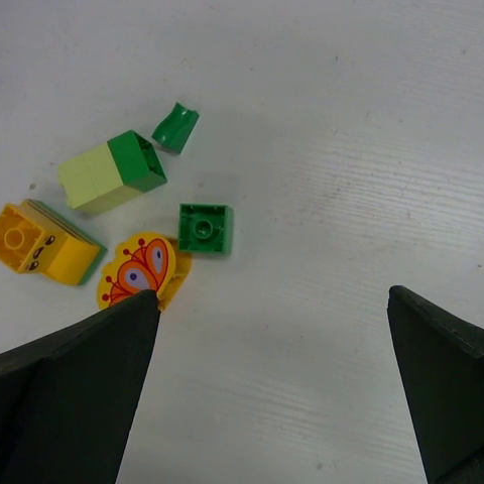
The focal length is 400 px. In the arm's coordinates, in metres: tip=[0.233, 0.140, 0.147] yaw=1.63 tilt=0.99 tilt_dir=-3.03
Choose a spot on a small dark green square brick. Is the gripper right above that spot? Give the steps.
Small dark green square brick: pixel (205, 224)
Where the gripper would land: (297, 292)
Gap right in the image ≈ -0.060 m
Gap up in the image ≈ 0.047 m
Image right, in the arm's axes = (cos(yaw), sin(yaw)) = (cos(1.63), sin(1.63)) = (-0.059, 0.998)
Image up, in the arm's axes = (-sin(yaw), cos(yaw)) = (-0.998, -0.059)
Move = gap right × image right + gap up × image up = -0.060 × (-0.059, 0.998) + 0.047 × (-0.998, -0.059) = (-0.043, -0.063) m
New position = tip + move = (0.233, 0.140) + (-0.043, -0.063) = (0.190, 0.077) m
Length of the move = √((-0.043)² + (-0.063)²) = 0.076 m
Lined up (within 0.02 m)? 0.076 ≥ 0.02, so no
